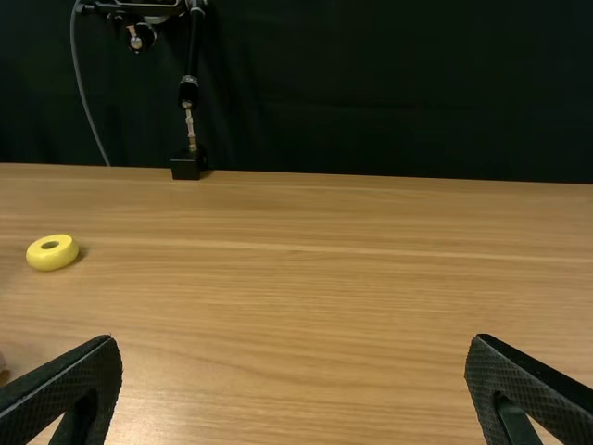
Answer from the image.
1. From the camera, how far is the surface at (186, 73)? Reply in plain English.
The surface at (186, 73) appears at a camera distance of 59.7 cm.
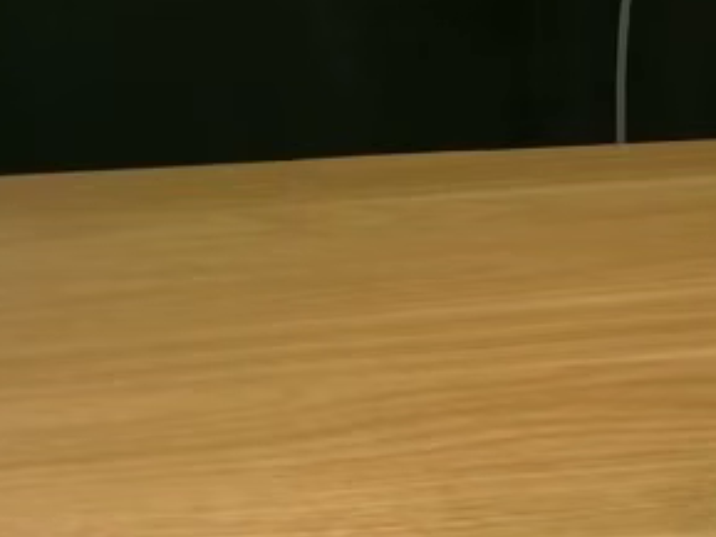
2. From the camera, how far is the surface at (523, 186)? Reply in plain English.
The surface at (523, 186) appears at a camera distance of 55.8 cm.
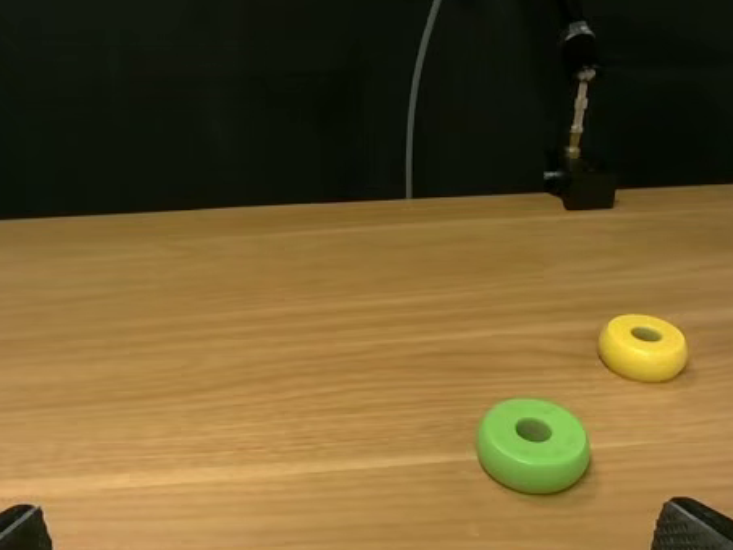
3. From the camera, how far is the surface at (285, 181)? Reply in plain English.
The surface at (285, 181) appears at a camera distance of 68.8 cm.
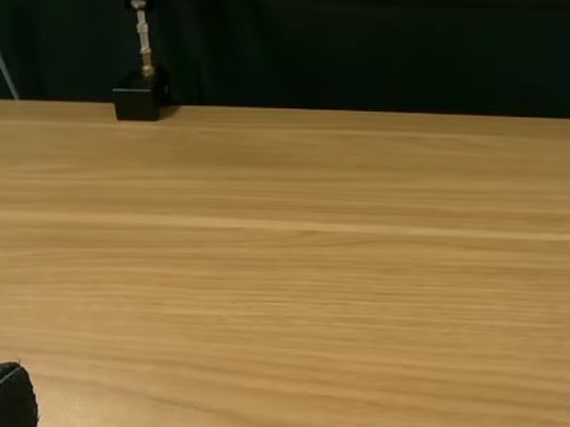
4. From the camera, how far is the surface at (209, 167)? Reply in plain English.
The surface at (209, 167) appears at a camera distance of 50.7 cm.
